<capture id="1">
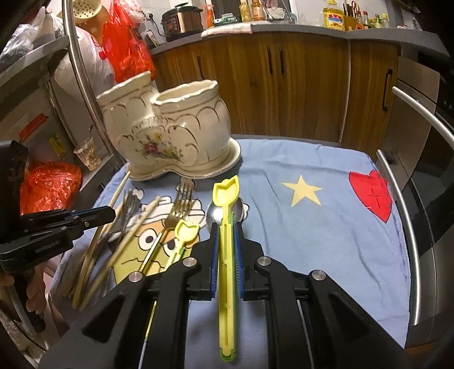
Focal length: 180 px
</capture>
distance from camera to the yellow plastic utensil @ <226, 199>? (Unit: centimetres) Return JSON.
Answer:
{"result_cm": 14}
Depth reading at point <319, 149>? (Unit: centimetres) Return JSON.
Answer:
{"result_cm": 24}
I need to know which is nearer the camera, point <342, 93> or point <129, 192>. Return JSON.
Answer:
{"result": "point <129, 192>"}
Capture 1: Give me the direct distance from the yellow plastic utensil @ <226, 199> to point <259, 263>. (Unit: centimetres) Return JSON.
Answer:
{"result_cm": 7}
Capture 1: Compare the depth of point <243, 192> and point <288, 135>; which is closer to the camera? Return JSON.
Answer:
{"result": "point <243, 192>"}
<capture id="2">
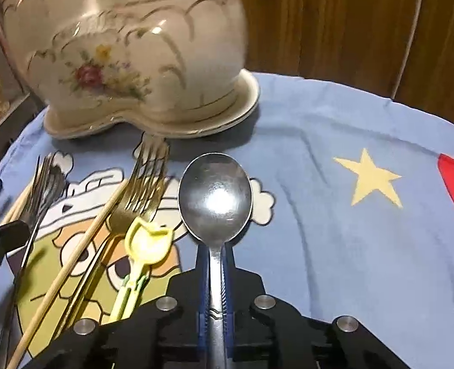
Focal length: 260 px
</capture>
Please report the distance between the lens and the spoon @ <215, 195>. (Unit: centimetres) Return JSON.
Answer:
{"result_cm": 14}
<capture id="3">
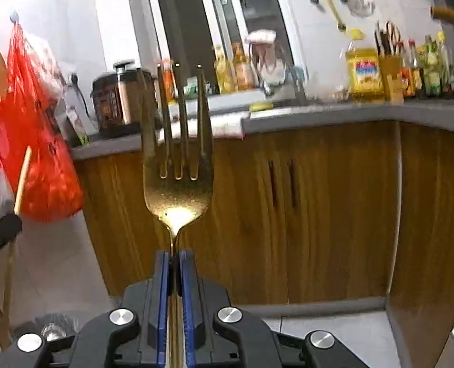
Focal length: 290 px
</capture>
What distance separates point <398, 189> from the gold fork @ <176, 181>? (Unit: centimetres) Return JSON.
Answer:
{"result_cm": 94}
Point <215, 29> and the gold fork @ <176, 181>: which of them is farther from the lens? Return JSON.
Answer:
{"result": "point <215, 29>"}
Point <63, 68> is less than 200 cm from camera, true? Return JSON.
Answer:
{"result": true}
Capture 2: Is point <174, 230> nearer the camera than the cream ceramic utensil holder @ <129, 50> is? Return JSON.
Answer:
{"result": false}
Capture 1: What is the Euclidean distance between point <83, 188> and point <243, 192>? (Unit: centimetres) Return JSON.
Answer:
{"result_cm": 45}
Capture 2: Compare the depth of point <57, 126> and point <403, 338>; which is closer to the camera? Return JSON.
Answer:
{"result": "point <403, 338>"}
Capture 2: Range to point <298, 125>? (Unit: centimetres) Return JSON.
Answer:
{"result_cm": 18}
